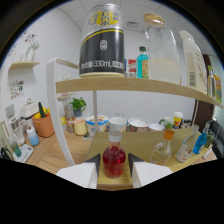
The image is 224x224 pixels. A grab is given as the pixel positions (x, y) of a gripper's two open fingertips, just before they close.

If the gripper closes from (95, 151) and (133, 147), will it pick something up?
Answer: Yes

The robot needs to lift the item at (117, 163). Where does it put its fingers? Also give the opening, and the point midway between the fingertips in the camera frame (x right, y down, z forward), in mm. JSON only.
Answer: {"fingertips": [[101, 148], [128, 152]], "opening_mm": 42, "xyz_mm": [4, 57, 121]}

